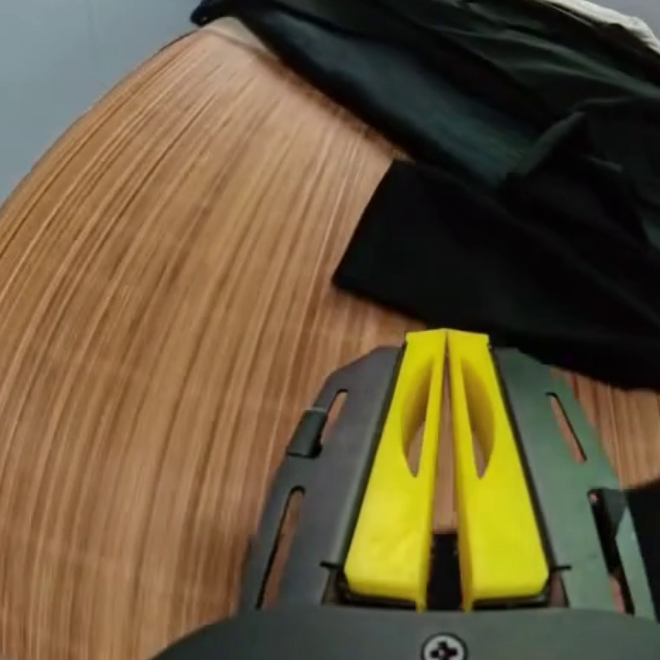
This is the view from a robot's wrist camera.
Prompt: Need depth of the surface at <640, 420> from the camera. Report lengths in centimetres. Format: JSON
Response: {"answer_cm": 39.1}

Prompt: Q: distance between the surface at <212, 472> and the surface at <378, 113>? Report lengths in centimetres. Format: JSON
Response: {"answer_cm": 57.9}

Prompt: Depth check: is the surface at <149, 190> in front of the surface at <170, 570> from the camera's point of view? Format: JSON
Response: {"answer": false}

Prompt: For my depth test, please say which of the surface at <378, 113> and the surface at <212, 472> is the farther object. Format: JSON
Response: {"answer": "surface at <378, 113>"}

Prompt: how far away is the surface at <132, 238> from the camera in this shot
Report lengths in centimetres. Format: JSON
Response: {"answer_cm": 48.2}

Prompt: Can you tell how far the surface at <122, 177> is from the camera? Report lengths in centimetres. Format: JSON
Response: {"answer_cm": 52.1}

